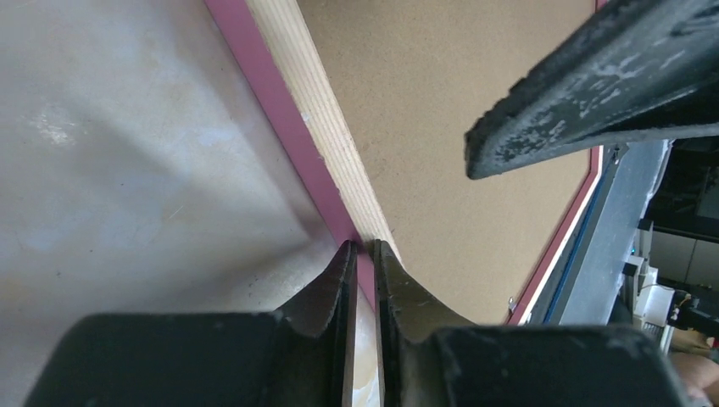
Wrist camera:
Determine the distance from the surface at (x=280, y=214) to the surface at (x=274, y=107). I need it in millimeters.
Approximately 40 mm.
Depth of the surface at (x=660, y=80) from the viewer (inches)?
Approximately 2.5 in.
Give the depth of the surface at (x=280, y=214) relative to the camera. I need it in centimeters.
Approximately 13.6 cm.
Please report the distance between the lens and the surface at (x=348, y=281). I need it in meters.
Approximately 0.118 m.
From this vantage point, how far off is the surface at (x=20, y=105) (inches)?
Approximately 3.1 in.
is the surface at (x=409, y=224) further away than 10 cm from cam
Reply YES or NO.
YES.
